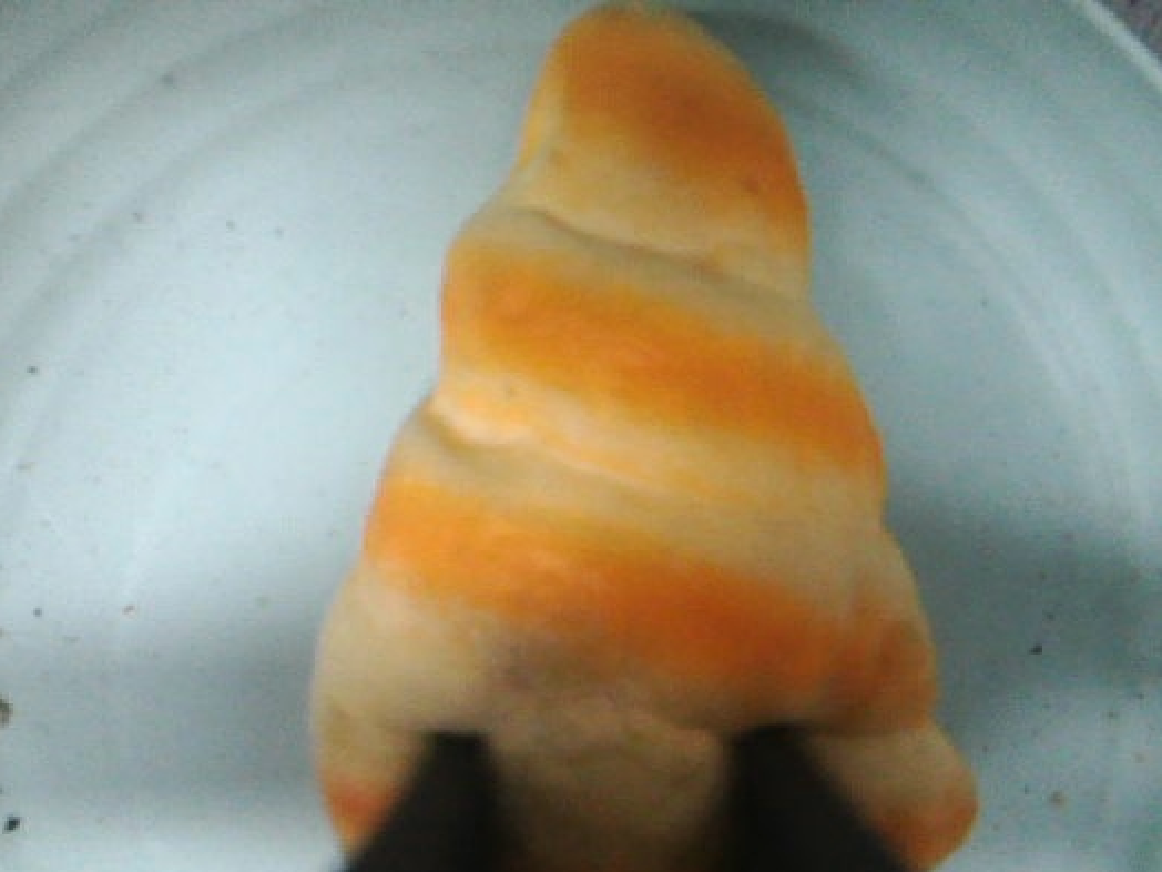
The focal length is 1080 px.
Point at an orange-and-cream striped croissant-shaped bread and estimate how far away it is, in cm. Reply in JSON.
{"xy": [633, 560], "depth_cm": 10.1}
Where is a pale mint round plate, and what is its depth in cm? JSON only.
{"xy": [185, 211], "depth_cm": 12.9}
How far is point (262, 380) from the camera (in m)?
0.134
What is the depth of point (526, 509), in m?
0.102
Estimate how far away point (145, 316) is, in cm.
13.0
